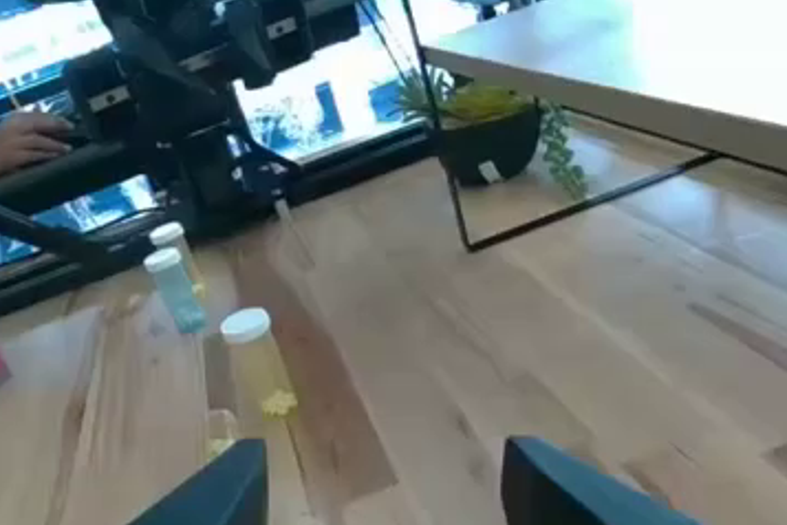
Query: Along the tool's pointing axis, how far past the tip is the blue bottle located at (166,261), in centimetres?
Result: 42.2
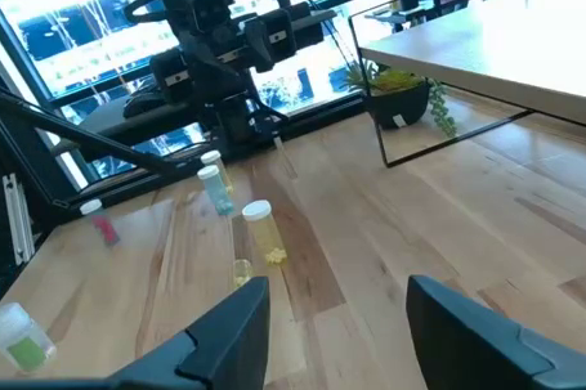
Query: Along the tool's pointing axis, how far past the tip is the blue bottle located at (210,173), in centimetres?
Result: 42.2
